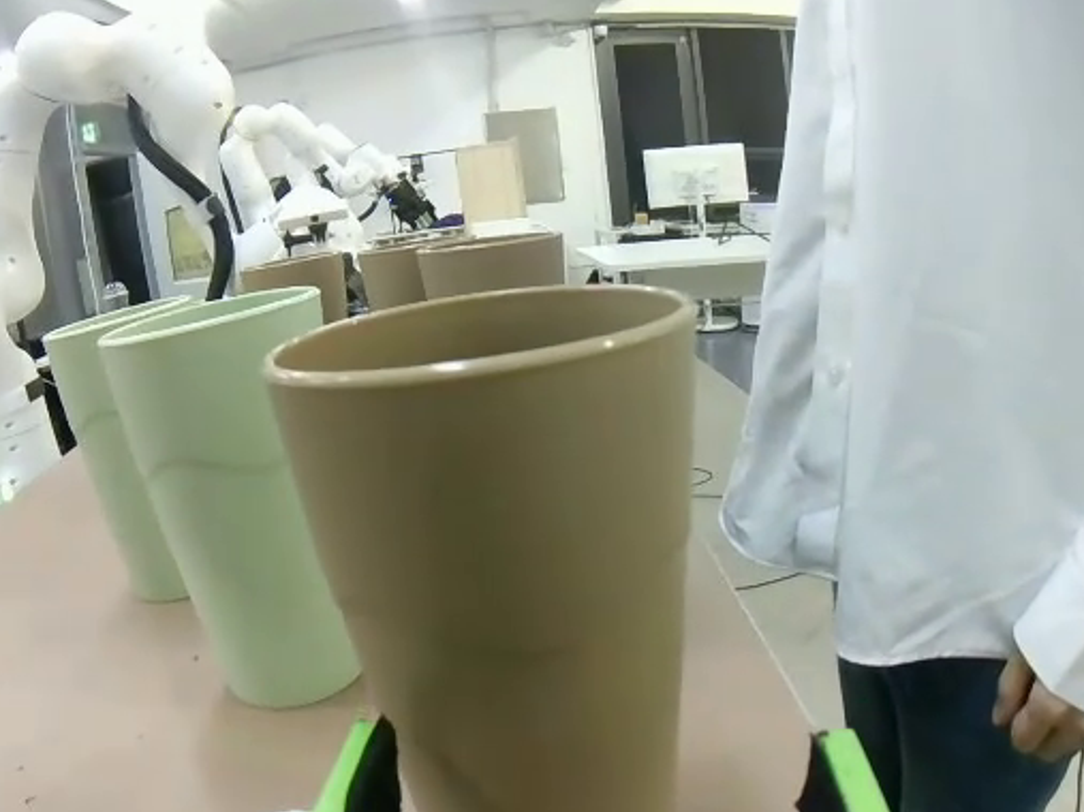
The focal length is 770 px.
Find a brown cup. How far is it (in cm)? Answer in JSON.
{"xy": [520, 259], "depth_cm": 41.1}
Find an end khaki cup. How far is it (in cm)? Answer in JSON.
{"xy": [488, 445], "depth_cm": 11.6}
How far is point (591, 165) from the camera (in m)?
5.402
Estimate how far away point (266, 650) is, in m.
0.289
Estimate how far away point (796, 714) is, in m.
0.266
